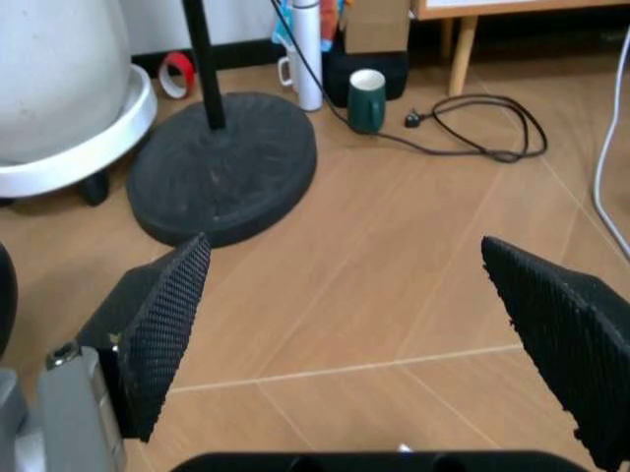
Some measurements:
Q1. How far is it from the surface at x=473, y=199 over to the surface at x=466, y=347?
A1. 25.6 centimetres.

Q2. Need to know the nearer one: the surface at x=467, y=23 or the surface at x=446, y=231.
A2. The surface at x=446, y=231.

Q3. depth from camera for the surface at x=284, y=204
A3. 60.4 centimetres.

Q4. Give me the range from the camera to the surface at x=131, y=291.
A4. 8.7 centimetres.

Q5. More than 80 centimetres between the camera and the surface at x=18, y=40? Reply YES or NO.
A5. NO.

